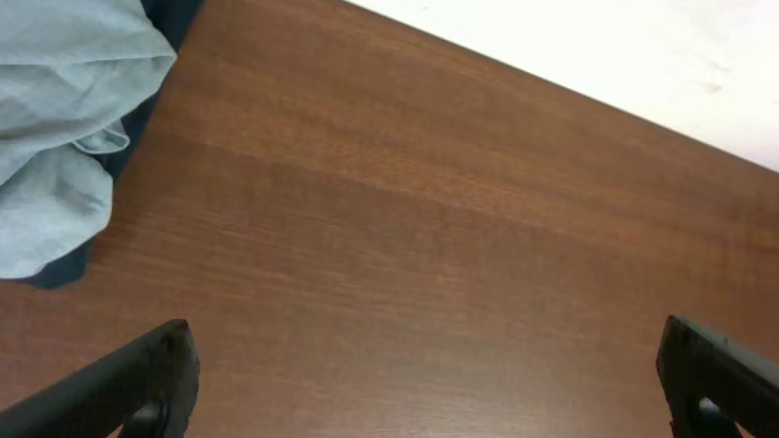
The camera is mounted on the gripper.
Question: The light blue garment at (34,100) on the left side of the tool? Yes or no?
Answer: yes

Question: Tell me how much farther the gripper must advance to line up with the light blue garment at (34,100).
Answer: 168 mm

